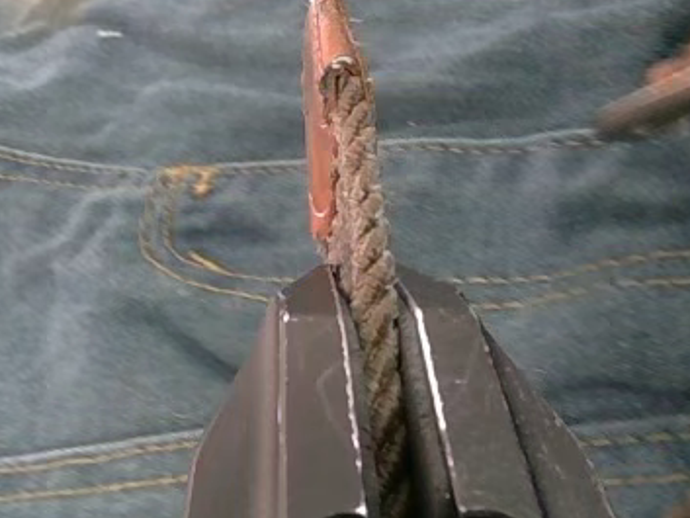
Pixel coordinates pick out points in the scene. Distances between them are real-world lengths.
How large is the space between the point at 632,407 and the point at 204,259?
0.10 meters

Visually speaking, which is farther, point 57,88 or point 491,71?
point 57,88

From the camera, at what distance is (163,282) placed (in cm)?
17.8

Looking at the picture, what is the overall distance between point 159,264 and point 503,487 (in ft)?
0.44

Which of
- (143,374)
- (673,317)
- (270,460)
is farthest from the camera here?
(143,374)

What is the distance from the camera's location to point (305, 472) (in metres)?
0.06

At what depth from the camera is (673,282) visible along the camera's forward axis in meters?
0.14

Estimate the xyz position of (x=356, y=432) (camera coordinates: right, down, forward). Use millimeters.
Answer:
(1, 14, 64)

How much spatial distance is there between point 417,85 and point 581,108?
4.0 cm

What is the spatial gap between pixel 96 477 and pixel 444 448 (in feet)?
0.37

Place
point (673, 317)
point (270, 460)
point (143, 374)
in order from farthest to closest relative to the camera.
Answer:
point (143, 374) → point (673, 317) → point (270, 460)

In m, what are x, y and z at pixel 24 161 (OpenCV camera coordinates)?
(-0.095, -0.029, 0.221)

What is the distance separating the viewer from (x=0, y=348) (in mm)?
185

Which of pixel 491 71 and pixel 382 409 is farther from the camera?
pixel 491 71

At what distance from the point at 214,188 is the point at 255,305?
4.0cm

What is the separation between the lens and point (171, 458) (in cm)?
15.3

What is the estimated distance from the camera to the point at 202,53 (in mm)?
228

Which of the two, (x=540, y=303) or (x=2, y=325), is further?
(x=2, y=325)

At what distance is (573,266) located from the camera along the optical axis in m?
0.14

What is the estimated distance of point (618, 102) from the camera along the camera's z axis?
0.498ft

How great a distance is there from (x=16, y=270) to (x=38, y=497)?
6.4 centimetres

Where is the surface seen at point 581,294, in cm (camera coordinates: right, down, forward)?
(4.2, 0.6, 14.1)

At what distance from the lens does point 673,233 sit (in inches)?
5.52
